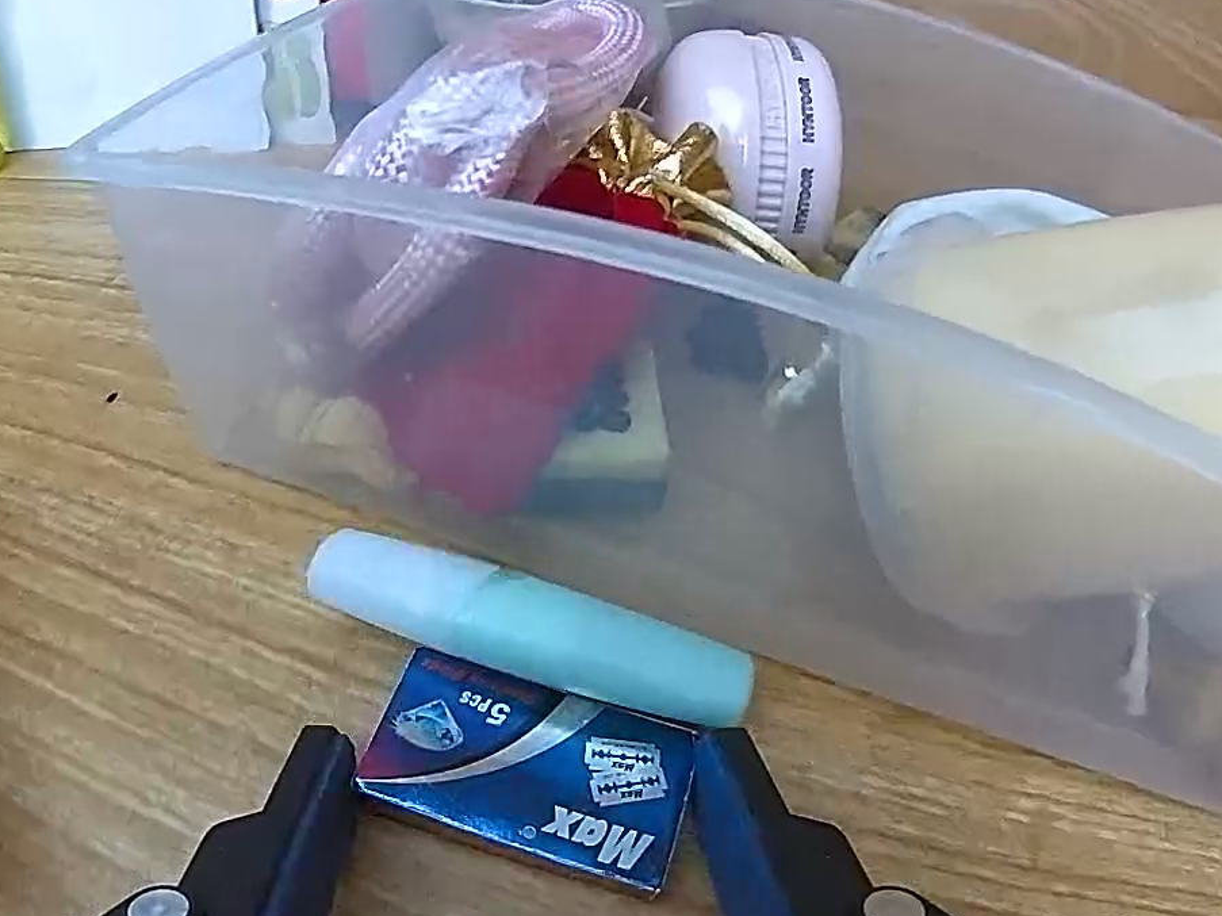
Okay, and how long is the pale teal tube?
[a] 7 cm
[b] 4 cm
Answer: [a] 7 cm
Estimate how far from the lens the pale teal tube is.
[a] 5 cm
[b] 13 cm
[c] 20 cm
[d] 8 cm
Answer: [b] 13 cm
